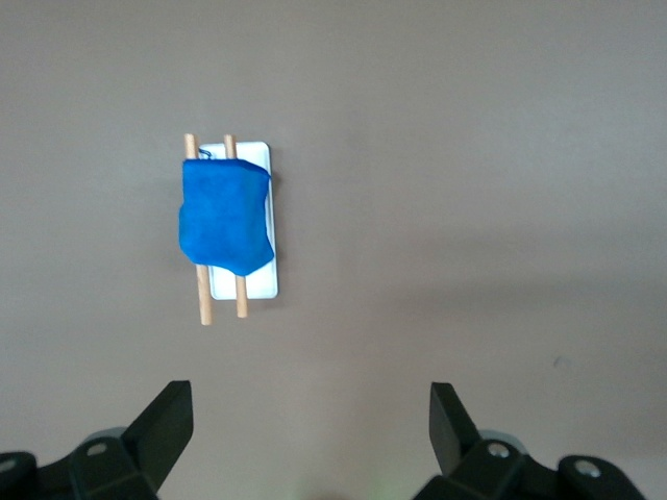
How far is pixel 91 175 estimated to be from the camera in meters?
0.633

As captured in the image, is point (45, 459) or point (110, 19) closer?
point (110, 19)

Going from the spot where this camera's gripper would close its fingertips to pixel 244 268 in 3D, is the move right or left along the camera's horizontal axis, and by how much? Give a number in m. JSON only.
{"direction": "left", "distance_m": 0.112}

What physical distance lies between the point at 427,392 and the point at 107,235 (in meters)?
0.578

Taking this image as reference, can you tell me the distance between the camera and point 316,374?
2.182 ft

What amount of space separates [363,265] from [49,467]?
1.787ft

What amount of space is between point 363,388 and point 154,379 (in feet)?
1.150

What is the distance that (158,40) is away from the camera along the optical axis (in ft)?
1.970

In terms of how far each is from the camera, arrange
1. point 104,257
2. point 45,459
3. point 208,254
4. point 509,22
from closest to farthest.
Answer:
point 208,254 → point 509,22 → point 104,257 → point 45,459

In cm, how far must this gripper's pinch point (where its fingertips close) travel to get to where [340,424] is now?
55.8

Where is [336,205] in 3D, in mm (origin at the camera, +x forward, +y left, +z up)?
(626, 1, 75)

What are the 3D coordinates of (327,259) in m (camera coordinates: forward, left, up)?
(0.638, 0.014, -0.009)

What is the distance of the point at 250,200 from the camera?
1.751 feet

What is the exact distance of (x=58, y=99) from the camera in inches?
24.31

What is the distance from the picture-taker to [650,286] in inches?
24.61

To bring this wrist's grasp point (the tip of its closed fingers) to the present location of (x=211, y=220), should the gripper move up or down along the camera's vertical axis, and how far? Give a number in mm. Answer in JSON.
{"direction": "up", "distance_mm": 105}

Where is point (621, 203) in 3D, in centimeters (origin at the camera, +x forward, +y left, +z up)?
(60.9, -43.4, 7.7)

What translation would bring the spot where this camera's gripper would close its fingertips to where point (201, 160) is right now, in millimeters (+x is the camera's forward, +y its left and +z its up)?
(330, 155, 177)

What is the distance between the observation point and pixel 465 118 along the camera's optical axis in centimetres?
60.0

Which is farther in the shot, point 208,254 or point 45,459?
point 45,459

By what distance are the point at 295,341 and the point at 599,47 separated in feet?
2.078

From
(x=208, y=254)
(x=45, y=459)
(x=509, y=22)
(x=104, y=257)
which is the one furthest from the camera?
(x=45, y=459)

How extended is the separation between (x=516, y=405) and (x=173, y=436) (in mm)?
657

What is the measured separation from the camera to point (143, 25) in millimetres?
598

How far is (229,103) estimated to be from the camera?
61.1 centimetres

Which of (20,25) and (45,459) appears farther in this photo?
(45,459)

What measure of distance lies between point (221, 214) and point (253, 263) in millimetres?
80
